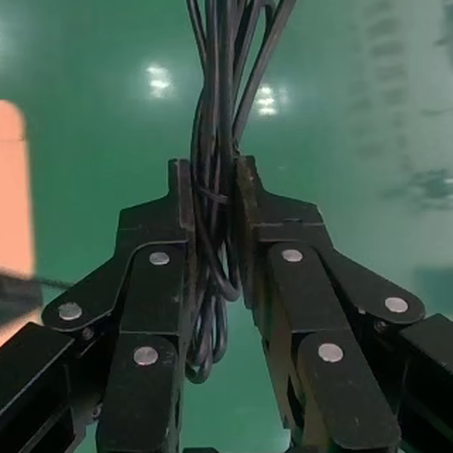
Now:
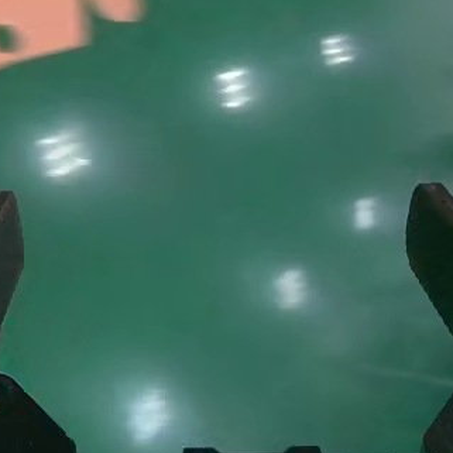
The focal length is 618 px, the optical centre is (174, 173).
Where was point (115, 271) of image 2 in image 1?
out of view
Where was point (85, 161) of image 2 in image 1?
out of view
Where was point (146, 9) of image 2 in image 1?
hidden
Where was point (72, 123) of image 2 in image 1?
out of view
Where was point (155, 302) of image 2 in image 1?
out of view
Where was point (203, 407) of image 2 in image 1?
out of view
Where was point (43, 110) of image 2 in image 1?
out of view
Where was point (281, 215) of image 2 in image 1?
out of view
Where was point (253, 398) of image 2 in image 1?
out of view
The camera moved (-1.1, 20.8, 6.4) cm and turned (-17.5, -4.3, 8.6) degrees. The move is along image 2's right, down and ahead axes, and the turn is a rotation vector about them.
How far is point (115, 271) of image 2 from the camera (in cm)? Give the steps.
Match in image 1: out of view, so can't triangulate
Estimated depth: about 59.5 cm
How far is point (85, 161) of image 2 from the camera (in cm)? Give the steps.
Match in image 1: out of view, so can't triangulate
Estimated depth: about 57.1 cm
